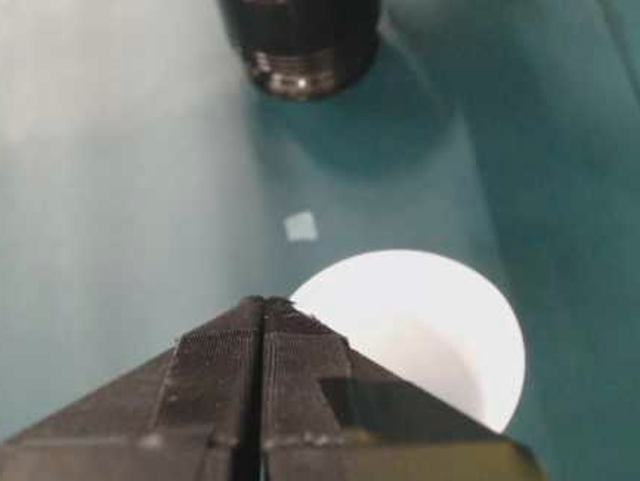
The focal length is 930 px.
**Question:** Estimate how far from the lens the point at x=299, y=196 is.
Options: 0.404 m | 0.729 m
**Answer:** 0.404 m

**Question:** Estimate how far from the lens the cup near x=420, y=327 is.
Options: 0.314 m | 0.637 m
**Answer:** 0.314 m

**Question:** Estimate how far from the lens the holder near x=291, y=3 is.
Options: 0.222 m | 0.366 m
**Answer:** 0.366 m

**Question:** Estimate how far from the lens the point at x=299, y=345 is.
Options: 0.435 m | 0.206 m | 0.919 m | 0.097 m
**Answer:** 0.097 m

